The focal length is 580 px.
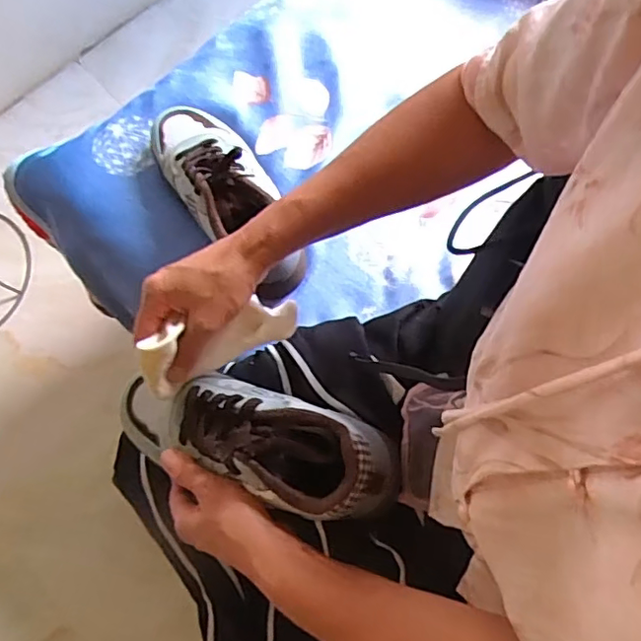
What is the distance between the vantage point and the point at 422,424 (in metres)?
0.470

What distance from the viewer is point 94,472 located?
123.3 centimetres

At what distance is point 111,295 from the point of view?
2.529ft

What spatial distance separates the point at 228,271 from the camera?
0.451m

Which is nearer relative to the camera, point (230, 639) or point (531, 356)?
point (531, 356)

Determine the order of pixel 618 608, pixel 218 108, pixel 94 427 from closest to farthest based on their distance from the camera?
pixel 618 608 < pixel 218 108 < pixel 94 427

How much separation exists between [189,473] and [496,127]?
358 mm

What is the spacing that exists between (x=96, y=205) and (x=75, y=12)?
1142 mm

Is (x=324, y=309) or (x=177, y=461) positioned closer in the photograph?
(x=177, y=461)

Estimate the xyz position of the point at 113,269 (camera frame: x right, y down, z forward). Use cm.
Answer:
(-25.3, -6.2, 70.9)

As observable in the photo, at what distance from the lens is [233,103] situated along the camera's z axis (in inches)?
29.10

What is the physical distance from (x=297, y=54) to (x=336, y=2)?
0.106m

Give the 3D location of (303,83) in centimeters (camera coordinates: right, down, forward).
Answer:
(-2.2, -30.3, 73.8)

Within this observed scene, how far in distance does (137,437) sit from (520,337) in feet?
1.205

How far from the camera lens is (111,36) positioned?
1627 mm

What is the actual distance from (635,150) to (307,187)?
0.827 feet

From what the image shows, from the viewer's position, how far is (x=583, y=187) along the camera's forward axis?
0.893 ft

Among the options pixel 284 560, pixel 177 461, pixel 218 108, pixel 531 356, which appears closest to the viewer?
pixel 531 356

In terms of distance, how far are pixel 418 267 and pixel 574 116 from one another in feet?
1.141

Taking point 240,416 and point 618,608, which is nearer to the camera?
point 618,608

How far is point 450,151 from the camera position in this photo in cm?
43.0

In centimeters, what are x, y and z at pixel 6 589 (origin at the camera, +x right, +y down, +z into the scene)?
(-59.8, 51.1, 110.7)

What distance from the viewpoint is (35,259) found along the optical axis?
1323 mm
